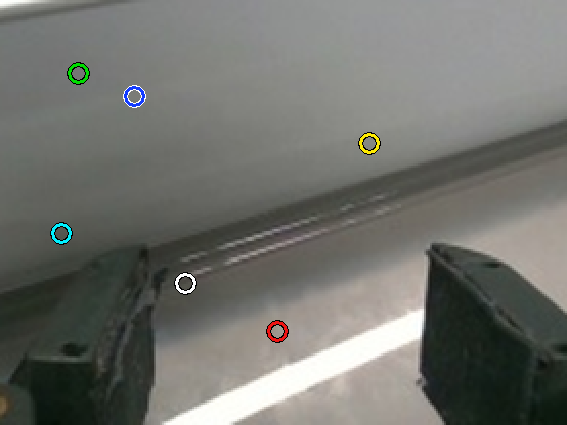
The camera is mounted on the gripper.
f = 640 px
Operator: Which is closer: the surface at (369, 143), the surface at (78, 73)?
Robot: the surface at (78, 73)
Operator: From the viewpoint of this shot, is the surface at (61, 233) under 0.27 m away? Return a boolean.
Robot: true
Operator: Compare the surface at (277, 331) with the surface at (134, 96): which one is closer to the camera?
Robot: the surface at (134, 96)
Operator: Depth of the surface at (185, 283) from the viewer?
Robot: 0.146 m
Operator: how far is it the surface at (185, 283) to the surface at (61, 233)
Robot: 0.033 m
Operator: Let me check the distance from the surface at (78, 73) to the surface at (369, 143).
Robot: 0.079 m
